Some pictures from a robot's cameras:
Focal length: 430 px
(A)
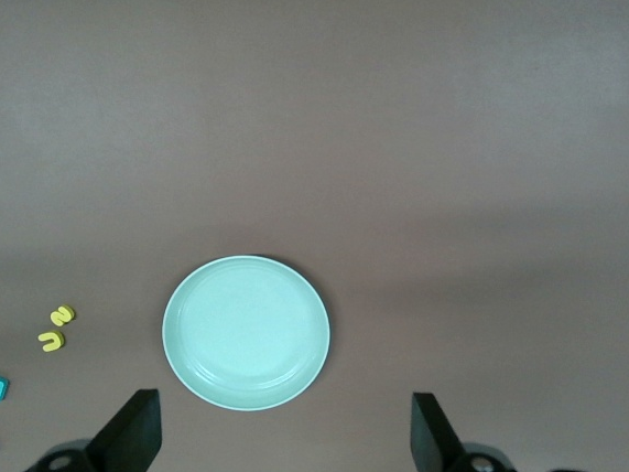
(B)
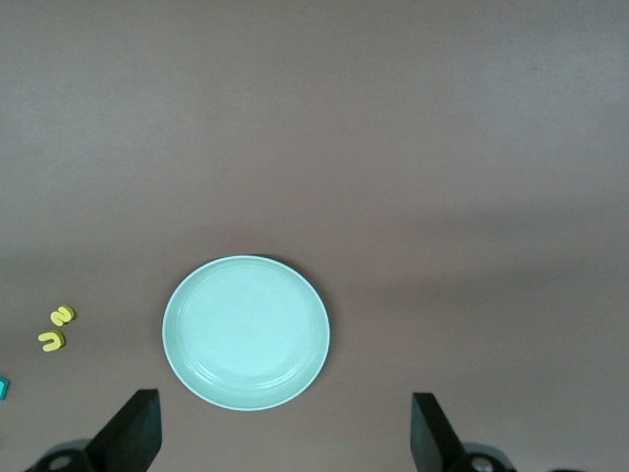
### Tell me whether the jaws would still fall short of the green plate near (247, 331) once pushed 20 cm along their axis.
Yes

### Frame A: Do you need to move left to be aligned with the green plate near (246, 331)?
Yes

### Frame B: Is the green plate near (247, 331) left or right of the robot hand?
Left

